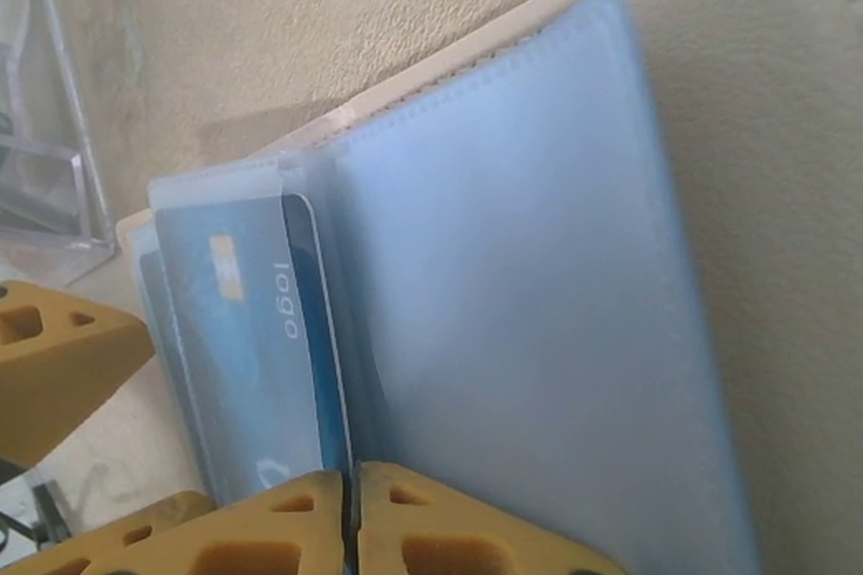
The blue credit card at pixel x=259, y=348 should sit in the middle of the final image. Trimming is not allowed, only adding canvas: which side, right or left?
left
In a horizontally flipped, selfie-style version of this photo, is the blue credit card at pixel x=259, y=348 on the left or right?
right
